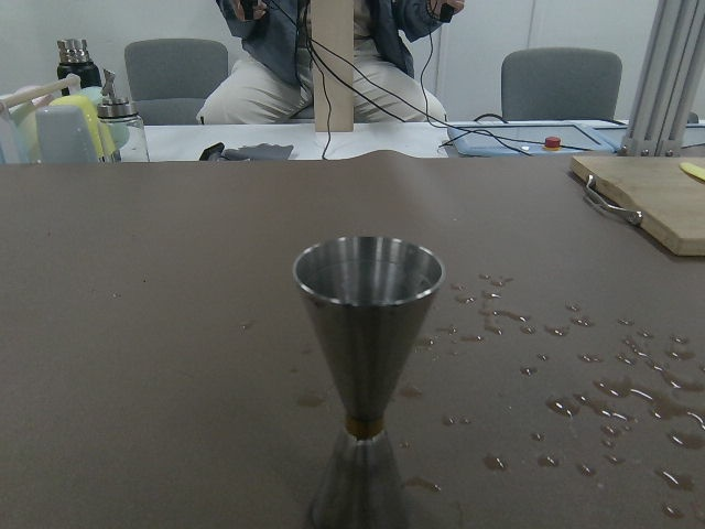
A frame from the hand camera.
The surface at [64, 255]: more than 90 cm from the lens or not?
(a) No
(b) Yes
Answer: (a) No
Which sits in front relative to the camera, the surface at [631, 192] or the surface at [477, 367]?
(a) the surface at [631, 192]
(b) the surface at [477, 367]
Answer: (b) the surface at [477, 367]
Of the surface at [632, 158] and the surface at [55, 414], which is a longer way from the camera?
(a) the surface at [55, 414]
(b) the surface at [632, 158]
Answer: (b) the surface at [632, 158]
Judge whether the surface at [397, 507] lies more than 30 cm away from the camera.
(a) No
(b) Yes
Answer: (a) No
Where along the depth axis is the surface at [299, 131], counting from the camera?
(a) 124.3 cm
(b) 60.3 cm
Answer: (a) 124.3 cm
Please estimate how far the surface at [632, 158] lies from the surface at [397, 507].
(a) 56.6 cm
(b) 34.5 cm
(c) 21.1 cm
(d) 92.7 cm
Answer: (a) 56.6 cm
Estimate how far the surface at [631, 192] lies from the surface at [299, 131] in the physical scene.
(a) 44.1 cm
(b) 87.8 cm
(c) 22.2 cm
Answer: (b) 87.8 cm
